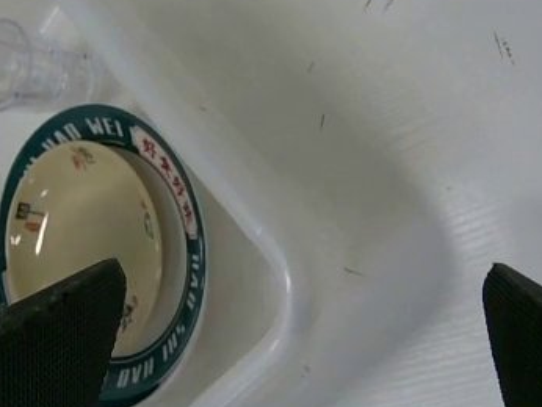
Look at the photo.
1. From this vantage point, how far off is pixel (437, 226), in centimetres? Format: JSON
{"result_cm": 35.1}
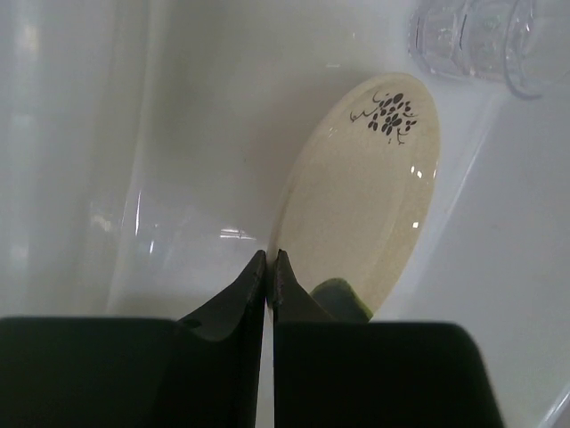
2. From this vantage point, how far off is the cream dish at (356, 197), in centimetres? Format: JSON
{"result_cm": 20.1}
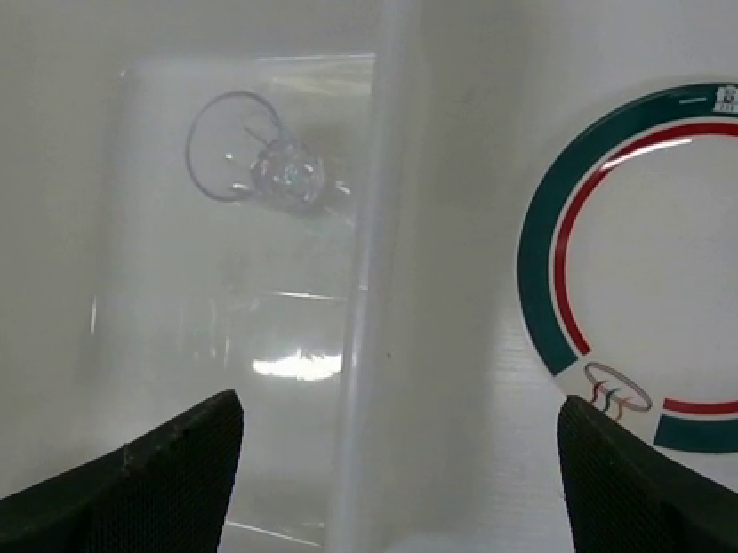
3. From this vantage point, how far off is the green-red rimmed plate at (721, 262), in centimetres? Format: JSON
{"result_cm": 36.3}
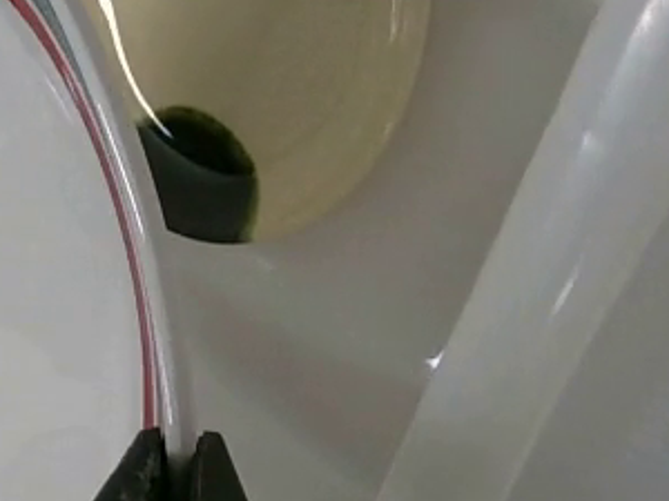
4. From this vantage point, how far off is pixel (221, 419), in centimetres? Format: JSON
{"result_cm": 32.4}
